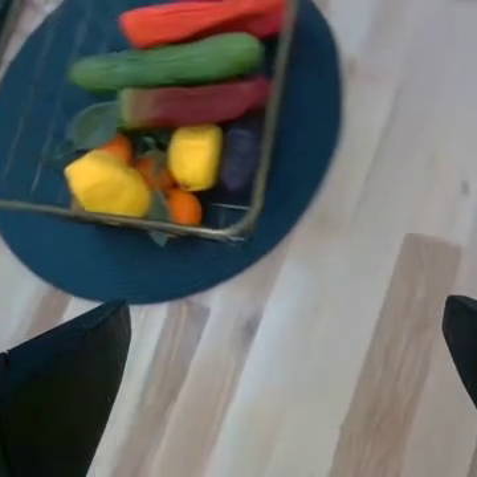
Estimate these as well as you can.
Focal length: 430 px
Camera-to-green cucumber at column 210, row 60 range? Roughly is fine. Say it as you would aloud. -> fourteen inches
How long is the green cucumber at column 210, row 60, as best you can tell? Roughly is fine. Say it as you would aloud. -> seven inches
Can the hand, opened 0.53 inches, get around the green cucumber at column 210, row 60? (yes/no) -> no
